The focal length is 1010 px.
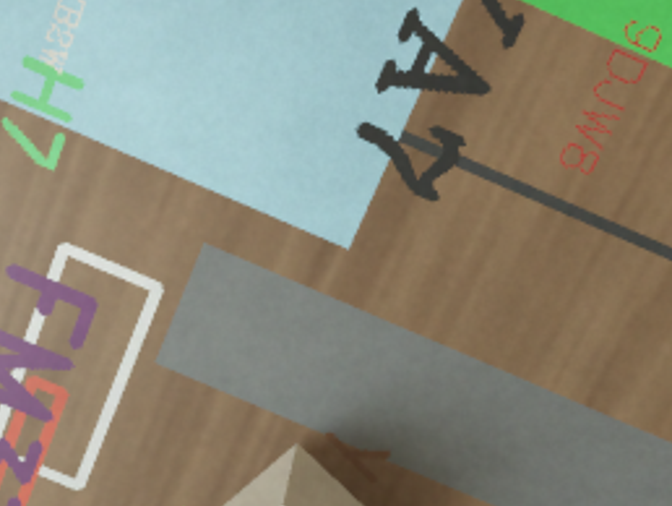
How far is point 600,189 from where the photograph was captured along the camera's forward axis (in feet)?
0.66

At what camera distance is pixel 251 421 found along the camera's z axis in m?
0.22

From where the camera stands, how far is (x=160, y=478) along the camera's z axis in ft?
0.76

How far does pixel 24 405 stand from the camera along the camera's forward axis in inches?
8.95

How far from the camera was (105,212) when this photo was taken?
0.21 metres
